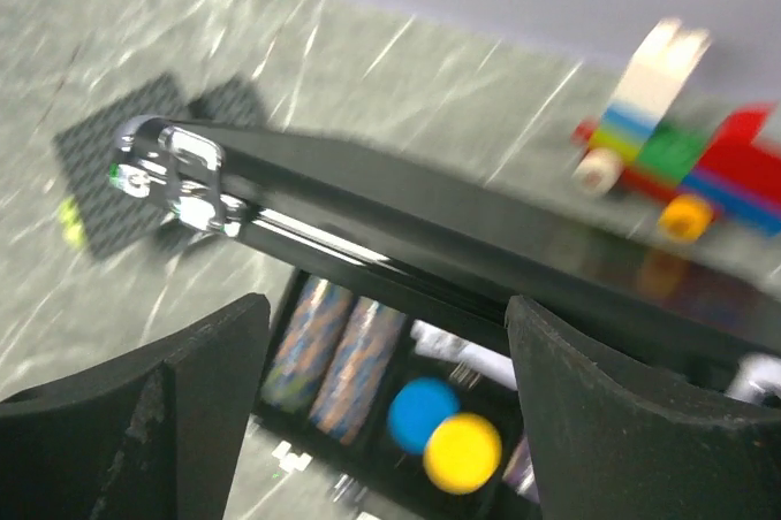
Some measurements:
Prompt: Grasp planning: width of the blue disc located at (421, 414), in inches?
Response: It's about 1.5 inches across.

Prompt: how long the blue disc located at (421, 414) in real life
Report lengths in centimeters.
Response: My estimate is 5.8 centimeters.

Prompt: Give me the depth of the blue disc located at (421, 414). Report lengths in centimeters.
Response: Roughly 37.4 centimeters.

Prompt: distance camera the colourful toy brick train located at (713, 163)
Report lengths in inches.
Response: The depth is 12.2 inches.

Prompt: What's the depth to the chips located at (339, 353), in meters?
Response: Close to 0.369 meters.

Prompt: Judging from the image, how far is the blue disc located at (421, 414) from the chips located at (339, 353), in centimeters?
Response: I'd say 7.7 centimeters.

